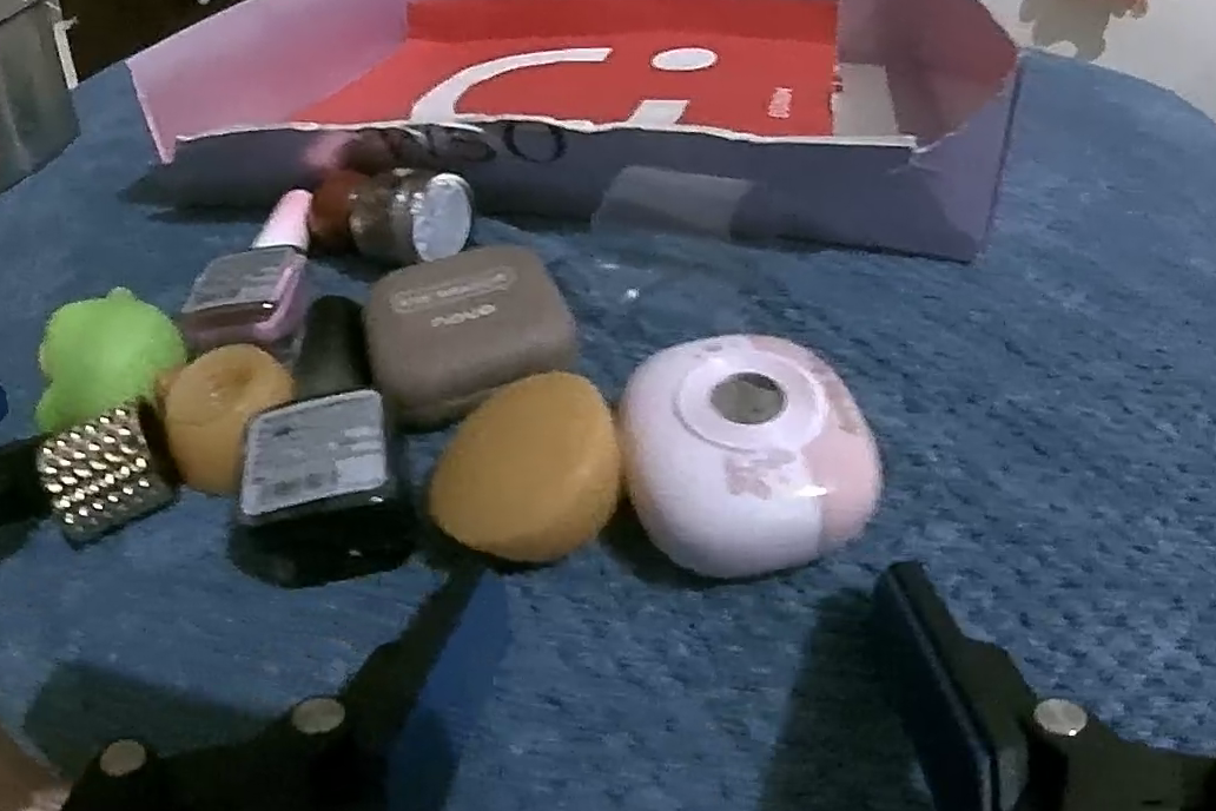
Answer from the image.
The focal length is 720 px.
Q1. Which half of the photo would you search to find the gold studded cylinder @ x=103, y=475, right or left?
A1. left

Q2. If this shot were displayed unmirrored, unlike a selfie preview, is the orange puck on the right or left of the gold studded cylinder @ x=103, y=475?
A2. right

